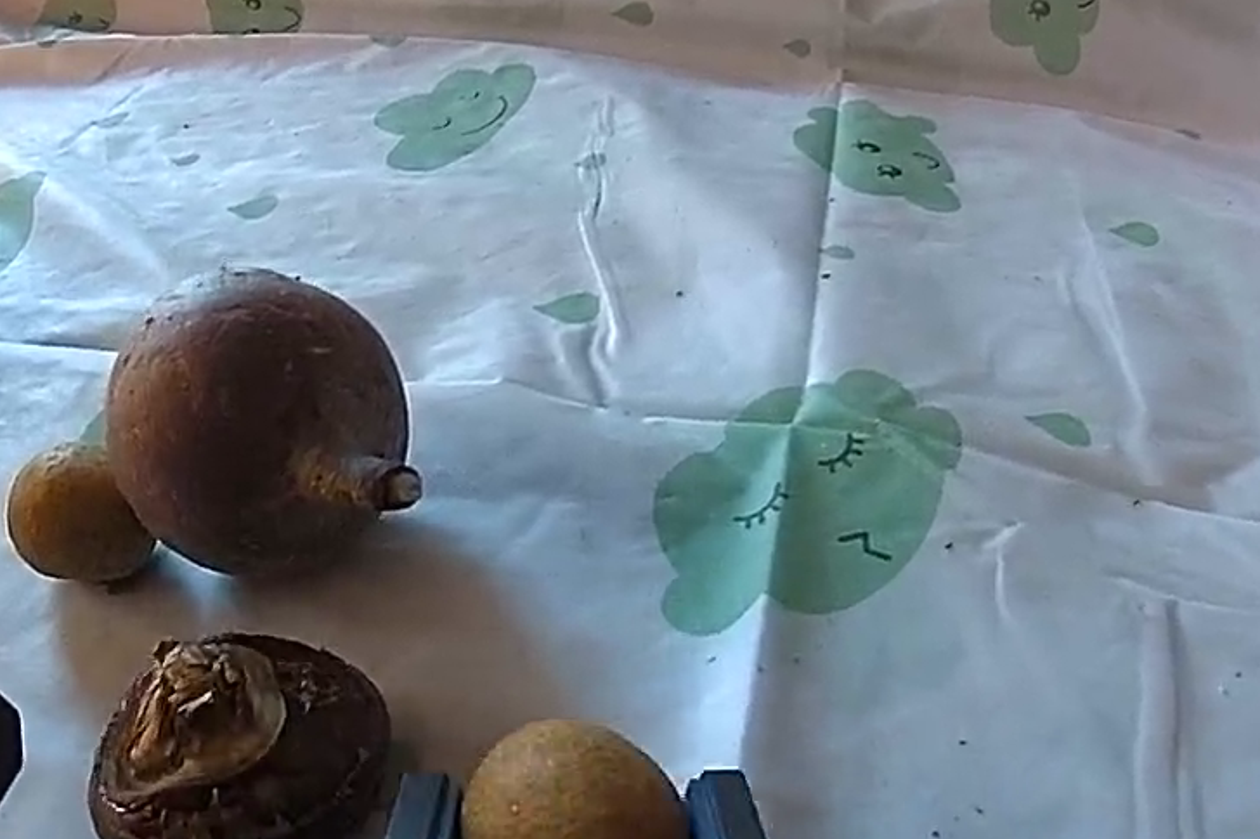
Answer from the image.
If the image's left-right axis were reversed, which side of the dark fruit near (257, 406) would the small tan round fruit near (574, 829) be on: right or left? -> left
If a tape measure were stretched from the dark fruit near (257, 406) to the small tan round fruit near (574, 829), which way would it unroll in the image, left or right? -> right
If the dark fruit near (257, 406) were laid flat and centered on top of the small tan round fruit near (574, 829), would it overhang the edges? -> yes
If both were equally far from the lens, would the dark fruit near (257, 406) block more of the view behind it than the small tan round fruit near (574, 829)? -> yes
